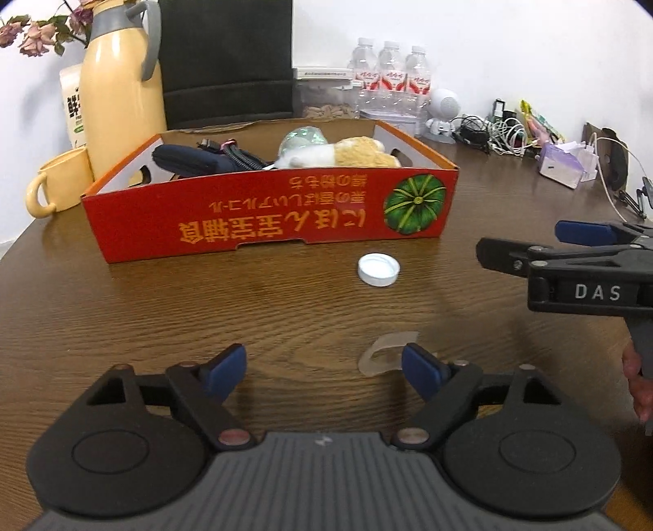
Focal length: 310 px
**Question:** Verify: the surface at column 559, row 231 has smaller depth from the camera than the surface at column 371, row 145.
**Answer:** yes

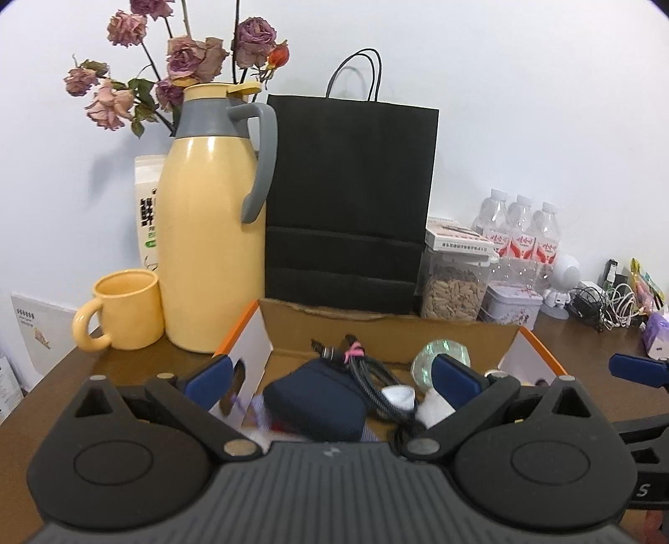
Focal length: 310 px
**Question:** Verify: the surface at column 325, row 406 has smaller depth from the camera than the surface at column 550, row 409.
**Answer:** no

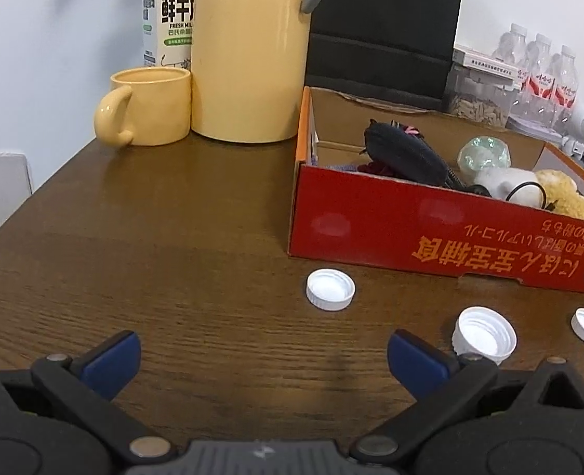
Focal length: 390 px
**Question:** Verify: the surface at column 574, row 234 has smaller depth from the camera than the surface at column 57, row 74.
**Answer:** yes

